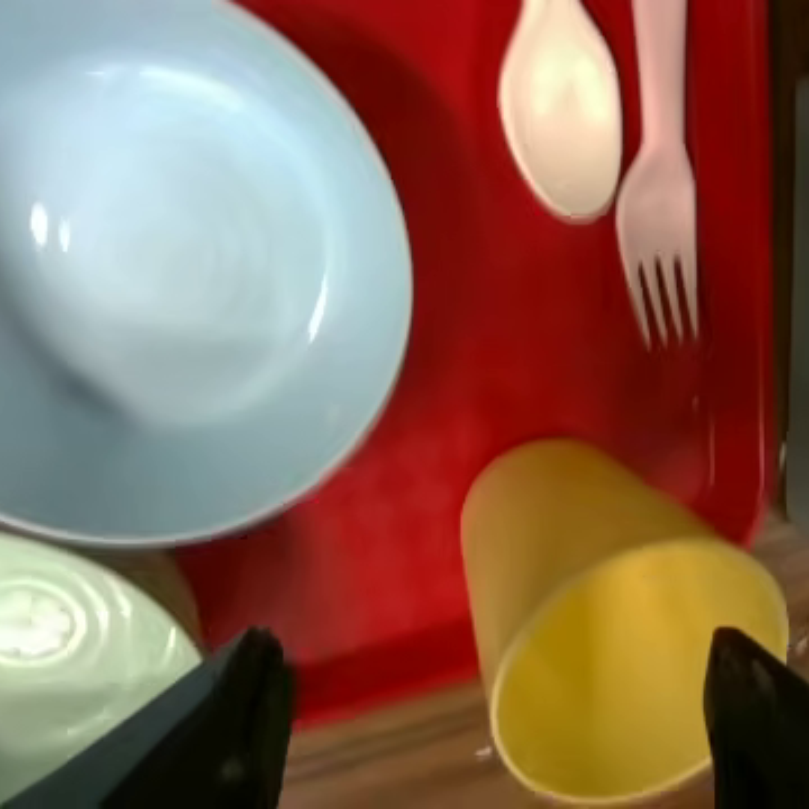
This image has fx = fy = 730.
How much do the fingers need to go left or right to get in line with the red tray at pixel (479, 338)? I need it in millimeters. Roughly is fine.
left 5
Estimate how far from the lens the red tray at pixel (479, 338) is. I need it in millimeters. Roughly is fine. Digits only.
216
